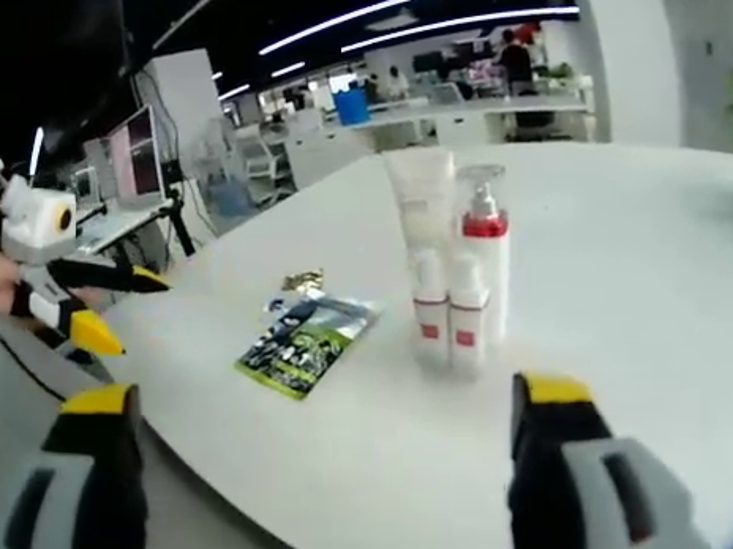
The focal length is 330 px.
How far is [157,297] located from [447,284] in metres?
0.551

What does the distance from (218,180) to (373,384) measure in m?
4.202

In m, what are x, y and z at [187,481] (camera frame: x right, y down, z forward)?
(-0.148, 0.192, 0.219)

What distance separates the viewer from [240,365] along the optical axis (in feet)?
1.149

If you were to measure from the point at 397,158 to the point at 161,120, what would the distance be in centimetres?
485.6

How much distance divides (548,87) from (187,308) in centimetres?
387.5

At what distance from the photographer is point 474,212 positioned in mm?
251

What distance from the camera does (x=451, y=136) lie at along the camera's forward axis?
2.260 metres

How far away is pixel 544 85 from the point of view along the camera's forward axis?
280.7cm

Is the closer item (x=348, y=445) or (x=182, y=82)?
(x=348, y=445)

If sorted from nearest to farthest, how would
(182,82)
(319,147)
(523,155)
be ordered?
(523,155), (319,147), (182,82)

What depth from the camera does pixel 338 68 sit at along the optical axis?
4821mm

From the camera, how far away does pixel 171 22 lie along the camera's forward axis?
8.985 feet

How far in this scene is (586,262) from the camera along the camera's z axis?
371 millimetres

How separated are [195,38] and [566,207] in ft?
17.476

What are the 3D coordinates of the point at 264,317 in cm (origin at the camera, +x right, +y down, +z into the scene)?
(-13.6, 6.1, 43.1)

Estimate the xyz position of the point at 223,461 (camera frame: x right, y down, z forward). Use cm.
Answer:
(-11.7, 16.9, 23.7)

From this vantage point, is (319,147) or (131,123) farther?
(319,147)

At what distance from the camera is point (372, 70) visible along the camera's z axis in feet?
15.860

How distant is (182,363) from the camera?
365 mm

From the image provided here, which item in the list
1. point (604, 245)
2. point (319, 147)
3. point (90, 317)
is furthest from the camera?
point (319, 147)

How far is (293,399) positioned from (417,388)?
11.7cm

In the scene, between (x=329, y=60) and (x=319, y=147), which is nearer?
(x=319, y=147)
